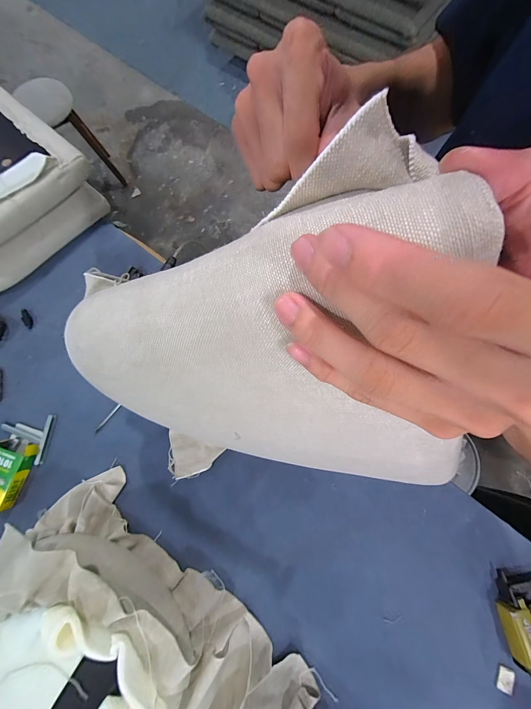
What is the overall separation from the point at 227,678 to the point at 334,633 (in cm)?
20.8

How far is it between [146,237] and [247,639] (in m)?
1.70

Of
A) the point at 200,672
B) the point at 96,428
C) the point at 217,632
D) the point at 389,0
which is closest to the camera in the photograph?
the point at 200,672

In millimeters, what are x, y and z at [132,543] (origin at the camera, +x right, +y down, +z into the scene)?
(-259, 367, 531)

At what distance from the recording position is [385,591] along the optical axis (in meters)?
0.53

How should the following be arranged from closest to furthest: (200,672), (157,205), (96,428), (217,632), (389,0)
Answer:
(200,672) → (217,632) → (96,428) → (389,0) → (157,205)

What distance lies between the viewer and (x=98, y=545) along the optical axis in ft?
1.68

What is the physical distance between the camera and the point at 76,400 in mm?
602

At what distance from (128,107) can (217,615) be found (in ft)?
8.55

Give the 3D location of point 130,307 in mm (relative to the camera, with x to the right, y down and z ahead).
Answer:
(-93, -32, 188)

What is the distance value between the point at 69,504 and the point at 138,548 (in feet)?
0.55

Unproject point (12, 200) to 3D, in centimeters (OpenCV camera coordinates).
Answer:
(-51.2, -31.2, 55.1)

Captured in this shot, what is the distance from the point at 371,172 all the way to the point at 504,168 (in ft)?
0.15

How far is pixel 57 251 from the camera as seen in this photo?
66.8 cm

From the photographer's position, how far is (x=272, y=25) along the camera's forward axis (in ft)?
4.64

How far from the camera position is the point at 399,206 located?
0.346ft

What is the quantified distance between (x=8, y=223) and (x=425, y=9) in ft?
5.46

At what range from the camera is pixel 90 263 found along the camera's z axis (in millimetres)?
641

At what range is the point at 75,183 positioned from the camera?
0.60 meters

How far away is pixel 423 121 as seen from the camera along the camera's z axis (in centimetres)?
28.7

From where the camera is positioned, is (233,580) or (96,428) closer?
(233,580)

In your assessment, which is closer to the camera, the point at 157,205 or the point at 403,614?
the point at 403,614

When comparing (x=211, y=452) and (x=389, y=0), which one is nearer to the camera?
(x=211, y=452)
